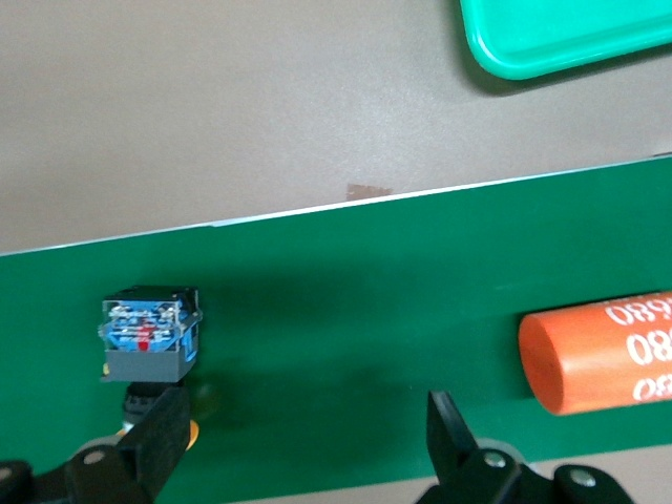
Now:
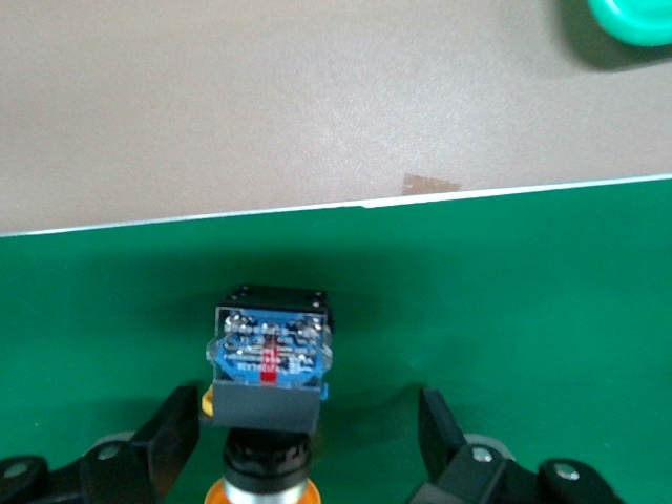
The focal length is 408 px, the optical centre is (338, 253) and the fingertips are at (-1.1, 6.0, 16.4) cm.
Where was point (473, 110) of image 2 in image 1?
[397, 131]
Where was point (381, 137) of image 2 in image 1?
[327, 156]
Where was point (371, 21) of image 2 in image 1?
[313, 67]
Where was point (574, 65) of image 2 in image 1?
[473, 93]
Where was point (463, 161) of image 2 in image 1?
[392, 171]
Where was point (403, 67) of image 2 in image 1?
[340, 101]
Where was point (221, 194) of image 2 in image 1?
[204, 208]
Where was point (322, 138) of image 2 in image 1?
[281, 159]
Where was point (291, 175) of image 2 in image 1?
[259, 190]
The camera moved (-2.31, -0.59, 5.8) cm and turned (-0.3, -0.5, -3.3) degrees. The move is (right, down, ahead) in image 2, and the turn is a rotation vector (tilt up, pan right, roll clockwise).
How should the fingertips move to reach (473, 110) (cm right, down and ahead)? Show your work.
Match in image 1: (397, 131)
Lens distortion: small
With the camera's turn undone = (397, 131) rotated by (0.3, 0.5, 3.3) degrees = (408, 132)
Disparity in x = 408 - 473 = -65 px
Pixels from centre = 408 - 338 = 70 px
Depth = (focal length * move right - pixels from centre * move ahead) / disparity = (408 * (-2.31) - 70 * 5.8) / (-65) = (-942.48 - 406) / (-65) = -1348.48 / (-65) = 20.7 cm
Right of the camera = (x - centre x) * depth / focal length = (473 - 338) * 20.7 / 408 = 6.8 cm
Down from the camera = (y - centre y) * depth / focal length = (110 - 253) * 20.7 / 408 = -7.3 cm
From the fingertips = (right, down, depth) - fingertips = (6.8, -7.3, 20.7) - (-1.1, 6.0, 16.4) = (7.9, -13.3, 4.3) cm
If I closed now, would that point be between the fingertips? no
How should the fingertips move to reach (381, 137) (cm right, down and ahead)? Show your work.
Match in image 1: (327, 156)
Lens distortion: small
With the camera's turn undone = (327, 156) rotated by (0.3, 0.5, 3.3) degrees = (336, 153)
Disparity in x = 336 - 381 = -45 px
Pixels from centre = 336 - 338 = -2 px
Depth = (focal length * move right - pixels from centre * move ahead) / disparity = (408 * (-2.31) - (-2) * 5.8) / (-45) = (-942.48 - (-11.6)) / (-45) = -930.88 / (-45) = 20.7 cm
Right of the camera = (x - centre x) * depth / focal length = (381 - 338) * 20.7 / 408 = 2.2 cm
Down from the camera = (y - centre y) * depth / focal length = (137 - 253) * 20.7 / 408 = -5.9 cm
From the fingertips = (right, down, depth) - fingertips = (2.2, -5.9, 20.7) - (-1.1, 6.0, 16.4) = (3.3, -11.9, 4.3) cm
If I closed now, would that point be between the fingertips? no
